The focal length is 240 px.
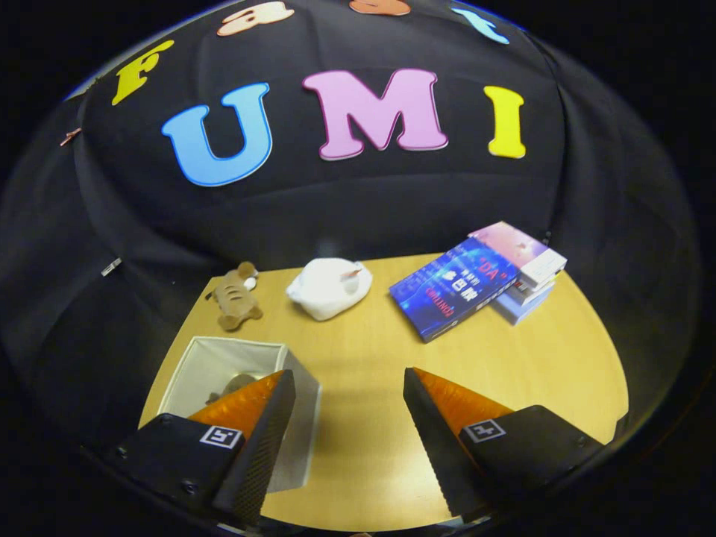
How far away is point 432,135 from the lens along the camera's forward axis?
0.537 metres

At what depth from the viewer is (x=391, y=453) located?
0.896ft

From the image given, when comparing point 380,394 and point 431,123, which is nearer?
point 380,394

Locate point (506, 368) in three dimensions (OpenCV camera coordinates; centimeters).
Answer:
(27.5, 20.7, 35.4)

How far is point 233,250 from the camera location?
2.438 ft

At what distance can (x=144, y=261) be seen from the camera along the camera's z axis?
2.341ft

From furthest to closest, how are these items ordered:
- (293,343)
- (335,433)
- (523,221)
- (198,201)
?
(523,221), (198,201), (293,343), (335,433)

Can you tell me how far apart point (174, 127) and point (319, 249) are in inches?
26.38

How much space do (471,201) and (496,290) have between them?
0.378 meters

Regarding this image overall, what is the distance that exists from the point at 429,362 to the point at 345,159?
1.877ft

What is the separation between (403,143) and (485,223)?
15.35 inches

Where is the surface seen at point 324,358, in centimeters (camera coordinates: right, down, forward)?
(-6.8, 20.8, 46.1)

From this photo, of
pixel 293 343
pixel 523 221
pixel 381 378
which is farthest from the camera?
pixel 523 221

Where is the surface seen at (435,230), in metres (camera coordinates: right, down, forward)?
(0.241, -0.137, 0.723)

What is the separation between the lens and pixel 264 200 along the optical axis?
0.639m

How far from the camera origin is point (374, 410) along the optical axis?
35.0 centimetres

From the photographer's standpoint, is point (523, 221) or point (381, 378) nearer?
point (381, 378)

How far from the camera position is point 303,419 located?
0.306 m

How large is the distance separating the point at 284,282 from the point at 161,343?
2.213 ft

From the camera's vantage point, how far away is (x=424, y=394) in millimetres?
106

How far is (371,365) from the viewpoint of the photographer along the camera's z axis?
1.415 ft

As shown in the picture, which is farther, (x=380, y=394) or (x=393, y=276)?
(x=393, y=276)

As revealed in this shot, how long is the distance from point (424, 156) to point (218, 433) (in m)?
0.702
